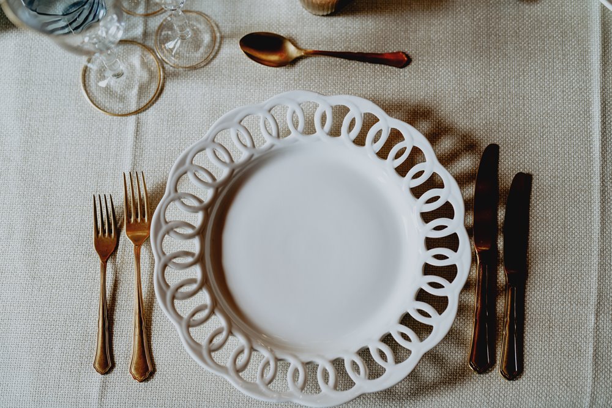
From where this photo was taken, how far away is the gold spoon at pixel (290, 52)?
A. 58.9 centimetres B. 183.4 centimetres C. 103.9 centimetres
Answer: A
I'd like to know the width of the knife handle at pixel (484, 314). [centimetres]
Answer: 1.9 centimetres
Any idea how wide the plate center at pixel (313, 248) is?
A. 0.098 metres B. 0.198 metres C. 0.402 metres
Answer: B
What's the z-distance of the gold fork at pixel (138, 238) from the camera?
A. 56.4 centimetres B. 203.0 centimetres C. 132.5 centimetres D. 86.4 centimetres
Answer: A
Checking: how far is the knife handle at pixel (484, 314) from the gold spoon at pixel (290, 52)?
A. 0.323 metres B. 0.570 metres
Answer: A
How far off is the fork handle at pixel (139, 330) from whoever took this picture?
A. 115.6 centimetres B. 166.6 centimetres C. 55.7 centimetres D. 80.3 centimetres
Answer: C
